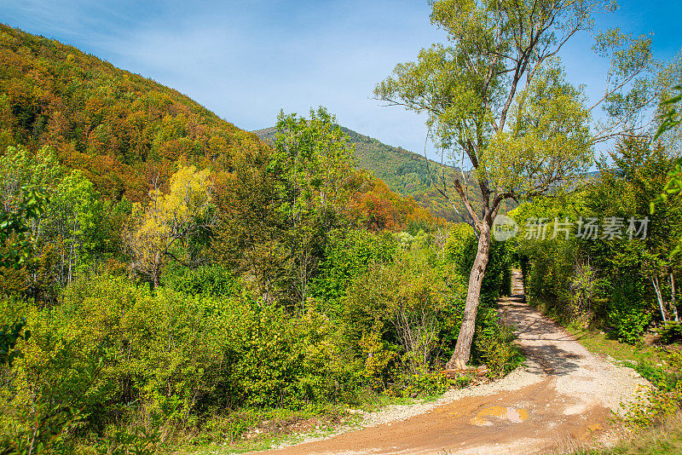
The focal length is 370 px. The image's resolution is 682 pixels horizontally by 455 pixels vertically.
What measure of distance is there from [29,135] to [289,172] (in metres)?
47.9

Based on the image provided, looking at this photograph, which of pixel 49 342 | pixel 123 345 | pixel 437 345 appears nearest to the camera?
pixel 49 342

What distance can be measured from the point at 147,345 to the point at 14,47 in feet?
247

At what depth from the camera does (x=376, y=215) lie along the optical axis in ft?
200

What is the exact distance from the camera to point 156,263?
22641 millimetres

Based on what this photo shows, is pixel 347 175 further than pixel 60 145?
No

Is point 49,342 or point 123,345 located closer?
point 49,342

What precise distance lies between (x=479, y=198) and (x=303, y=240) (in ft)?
23.8

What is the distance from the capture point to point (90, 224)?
27.3m

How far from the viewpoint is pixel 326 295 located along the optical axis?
1527cm

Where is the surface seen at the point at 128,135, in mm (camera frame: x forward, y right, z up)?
(55750, -32435, 14105)

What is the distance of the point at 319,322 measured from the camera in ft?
33.1

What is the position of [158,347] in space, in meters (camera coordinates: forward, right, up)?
(8.66, -4.31, -2.84)

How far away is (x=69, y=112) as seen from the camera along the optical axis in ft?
173

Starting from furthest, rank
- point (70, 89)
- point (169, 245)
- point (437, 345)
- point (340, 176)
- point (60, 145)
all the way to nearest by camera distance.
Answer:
point (70, 89), point (60, 145), point (169, 245), point (340, 176), point (437, 345)

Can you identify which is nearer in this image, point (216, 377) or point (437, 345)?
point (216, 377)

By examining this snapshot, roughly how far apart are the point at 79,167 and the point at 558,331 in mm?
46590

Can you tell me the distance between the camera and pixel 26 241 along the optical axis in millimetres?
3133

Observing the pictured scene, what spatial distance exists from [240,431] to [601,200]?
48.8 ft

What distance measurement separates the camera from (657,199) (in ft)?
7.41

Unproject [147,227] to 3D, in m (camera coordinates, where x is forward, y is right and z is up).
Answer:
(23.62, -12.53, 0.03)

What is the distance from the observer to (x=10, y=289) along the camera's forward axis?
11914 mm

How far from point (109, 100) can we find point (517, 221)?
207ft
